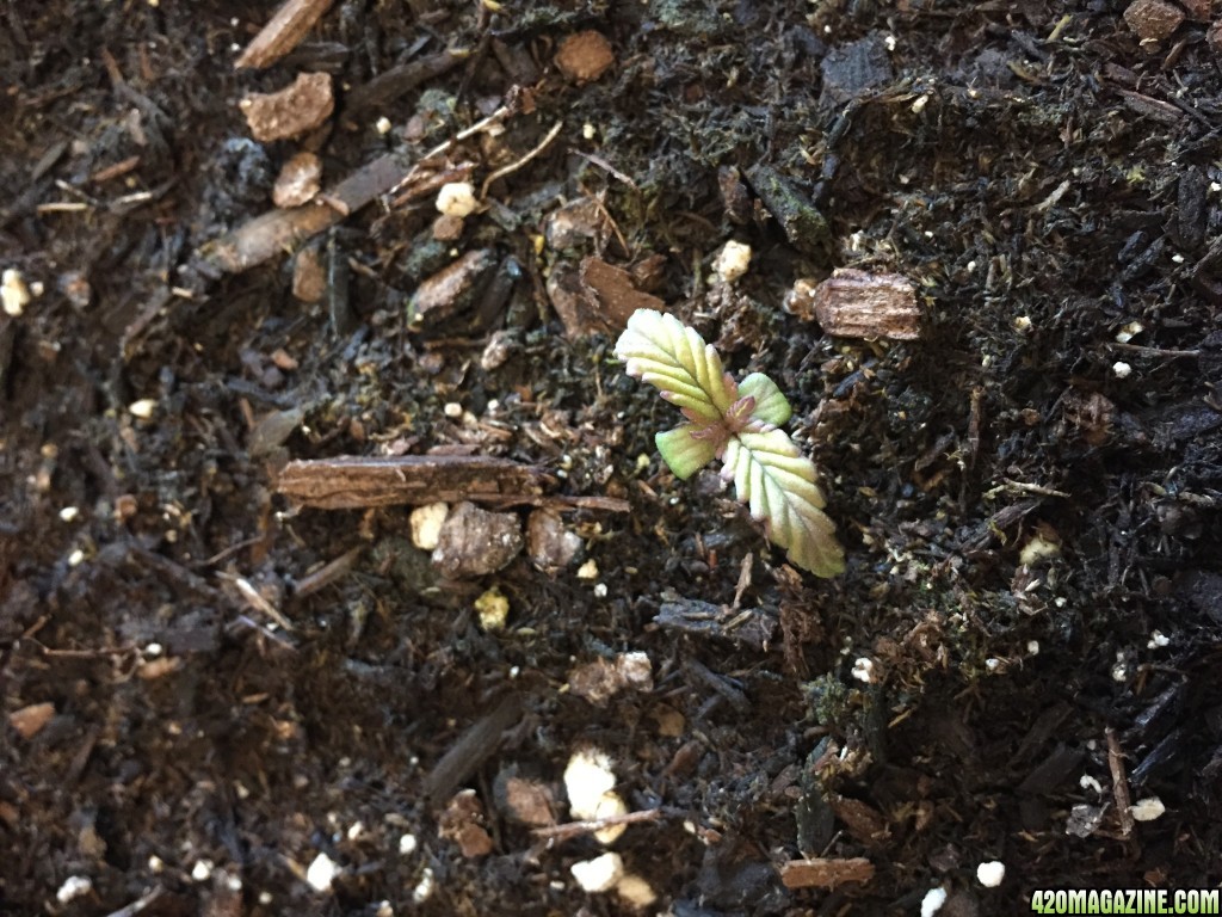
Prompt: Width across the wood splinter at column 425, row 481, please. Give it in centimetres. Answer in a sentence.
Response: My estimate is 0.6 centimetres.

Prompt: size check: the twig at column 596, row 824 or the wood splinter at column 425, row 481, which wins? Answer in a sentence.
Response: The wood splinter is larger.

